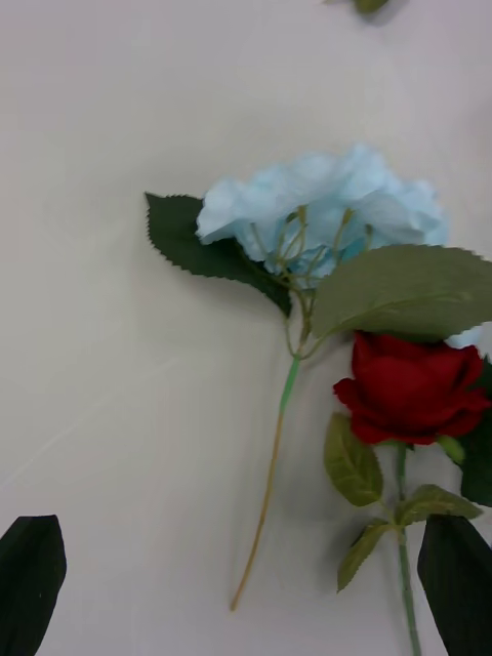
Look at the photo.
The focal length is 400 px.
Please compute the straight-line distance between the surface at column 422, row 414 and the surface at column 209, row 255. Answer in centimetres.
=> around 14.9 cm
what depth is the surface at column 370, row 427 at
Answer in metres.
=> around 0.231 m
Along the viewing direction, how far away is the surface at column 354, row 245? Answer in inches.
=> around 8.7 in
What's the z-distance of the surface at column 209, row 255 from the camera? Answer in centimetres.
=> around 23.4 cm
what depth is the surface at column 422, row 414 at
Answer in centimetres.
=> around 22.1 cm
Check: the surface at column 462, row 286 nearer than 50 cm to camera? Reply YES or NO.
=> YES
